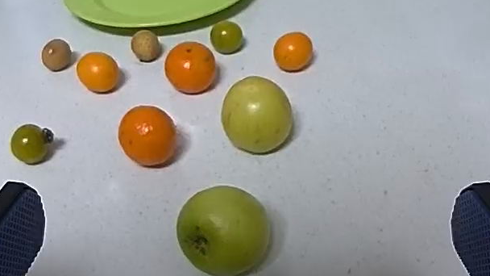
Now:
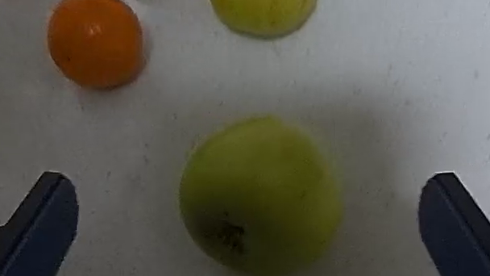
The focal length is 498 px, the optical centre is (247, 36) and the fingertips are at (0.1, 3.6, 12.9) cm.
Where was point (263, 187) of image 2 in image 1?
[219, 217]
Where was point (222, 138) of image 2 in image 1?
[205, 192]
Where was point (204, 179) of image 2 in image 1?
[190, 210]
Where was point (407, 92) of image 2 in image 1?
[334, 196]
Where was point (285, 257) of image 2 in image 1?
[229, 261]
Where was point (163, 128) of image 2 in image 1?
[179, 194]
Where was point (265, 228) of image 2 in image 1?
[217, 240]
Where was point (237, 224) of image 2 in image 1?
[203, 236]
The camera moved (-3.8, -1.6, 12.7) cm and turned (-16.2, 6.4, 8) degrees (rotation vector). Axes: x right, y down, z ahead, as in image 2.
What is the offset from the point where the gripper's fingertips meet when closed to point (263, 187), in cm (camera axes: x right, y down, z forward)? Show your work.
Same point in image 1: (219, 217)
Lens distortion: too large to triangulate
Depth ≈ 12.7 cm
Right of the camera = (x - centre x) × depth / focal length = (263 - 247) × 12.7 / 498 = 0.4 cm
Down from the camera = (y - centre y) × depth / focal length = (187 - 36) × 12.7 / 498 = 3.9 cm
From the fingertips = (right, down, depth) - fingertips = (0.4, 3.9, 12.7) - (0.1, 3.6, 12.9) = (0.3, 0.3, -0.2) cm
Between the fingers? yes
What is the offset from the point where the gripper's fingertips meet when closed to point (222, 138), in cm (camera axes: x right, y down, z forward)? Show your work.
Same point in image 1: (205, 192)
Lens distortion: too large to triangulate
Depth ≈ 13.9 cm
Right of the camera = (x - centre x) × depth / focal length = (222 - 247) × 13.9 / 498 = -0.7 cm
Down from the camera = (y - centre y) × depth / focal length = (138 - 36) × 13.9 / 498 = 2.8 cm
From the fingertips = (right, down, depth) - fingertips = (-0.7, 2.8, 13.9) - (0.1, 3.6, 12.9) = (-0.8, -0.8, 1.0) cm
Between the fingers? maybe
